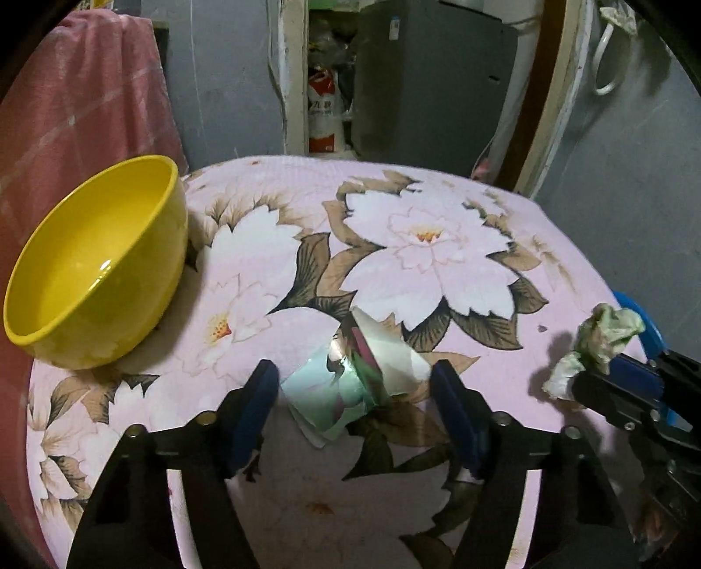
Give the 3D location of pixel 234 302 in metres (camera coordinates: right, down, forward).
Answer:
(-0.060, 0.004, 0.127)

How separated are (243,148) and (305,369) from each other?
1.657 ft

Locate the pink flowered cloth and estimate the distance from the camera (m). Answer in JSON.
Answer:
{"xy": [438, 263], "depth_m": 0.134}

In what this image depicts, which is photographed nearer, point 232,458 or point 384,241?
point 232,458

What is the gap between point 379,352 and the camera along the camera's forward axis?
0.10 m

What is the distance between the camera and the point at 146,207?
136mm

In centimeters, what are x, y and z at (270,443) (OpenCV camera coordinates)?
(-3.5, 6.3, 9.8)

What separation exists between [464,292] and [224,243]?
135 millimetres

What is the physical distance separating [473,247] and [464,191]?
68 millimetres

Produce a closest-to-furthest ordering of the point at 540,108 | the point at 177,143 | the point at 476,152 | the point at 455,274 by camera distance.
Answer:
1. the point at 455,274
2. the point at 177,143
3. the point at 540,108
4. the point at 476,152

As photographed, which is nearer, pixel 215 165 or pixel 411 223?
pixel 411 223

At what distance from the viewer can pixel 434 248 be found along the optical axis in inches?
5.38

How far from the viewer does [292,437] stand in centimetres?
10.0

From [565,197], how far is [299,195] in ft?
2.98

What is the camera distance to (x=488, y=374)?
0.11m

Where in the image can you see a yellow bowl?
[97,263]

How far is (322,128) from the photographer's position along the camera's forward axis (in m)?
1.20

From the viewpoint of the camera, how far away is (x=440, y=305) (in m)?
0.13

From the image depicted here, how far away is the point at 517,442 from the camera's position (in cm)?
5.9
